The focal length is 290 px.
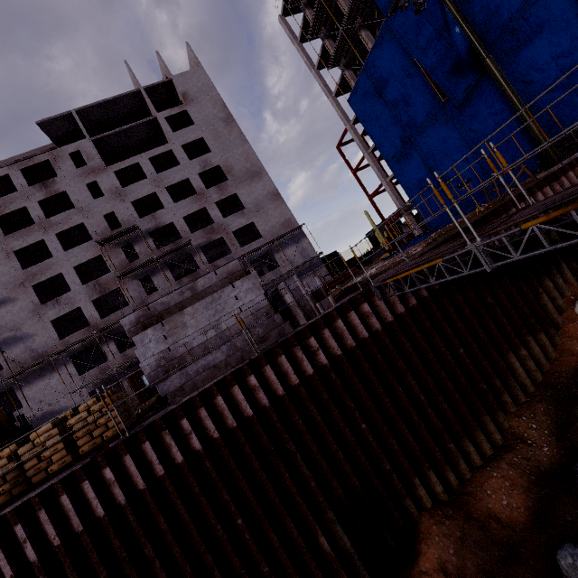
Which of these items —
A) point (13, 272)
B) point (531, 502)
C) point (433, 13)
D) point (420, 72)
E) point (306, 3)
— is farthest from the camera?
point (306, 3)

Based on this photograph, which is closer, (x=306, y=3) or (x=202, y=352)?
(x=202, y=352)

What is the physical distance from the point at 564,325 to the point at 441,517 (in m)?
7.69

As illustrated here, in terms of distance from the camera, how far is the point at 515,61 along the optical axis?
16.9 meters

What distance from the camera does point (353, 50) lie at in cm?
2873

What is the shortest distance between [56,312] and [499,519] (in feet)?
117

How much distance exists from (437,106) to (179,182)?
26598 mm

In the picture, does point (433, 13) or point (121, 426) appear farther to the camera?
point (433, 13)

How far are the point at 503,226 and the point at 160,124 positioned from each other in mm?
40011

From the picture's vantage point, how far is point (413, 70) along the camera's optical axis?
22312 millimetres

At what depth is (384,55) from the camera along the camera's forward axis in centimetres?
2373

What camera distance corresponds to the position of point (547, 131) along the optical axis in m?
17.2

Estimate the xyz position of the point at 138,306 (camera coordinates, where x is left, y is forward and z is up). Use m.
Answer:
(15.60, 29.98, -1.83)

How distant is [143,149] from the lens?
37531 millimetres

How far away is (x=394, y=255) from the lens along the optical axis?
86.1 feet

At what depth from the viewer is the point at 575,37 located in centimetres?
1444

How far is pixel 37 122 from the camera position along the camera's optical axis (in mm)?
31625

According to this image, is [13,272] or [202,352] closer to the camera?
[202,352]

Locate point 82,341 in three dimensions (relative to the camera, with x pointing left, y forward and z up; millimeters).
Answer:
(20195, 28281, -5170)

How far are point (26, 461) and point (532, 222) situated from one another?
501 inches

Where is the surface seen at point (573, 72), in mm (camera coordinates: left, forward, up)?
(-14874, 15086, 11291)

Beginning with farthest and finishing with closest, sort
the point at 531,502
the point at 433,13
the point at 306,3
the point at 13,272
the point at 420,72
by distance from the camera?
the point at 306,3
the point at 13,272
the point at 420,72
the point at 433,13
the point at 531,502

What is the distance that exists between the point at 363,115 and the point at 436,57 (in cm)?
921
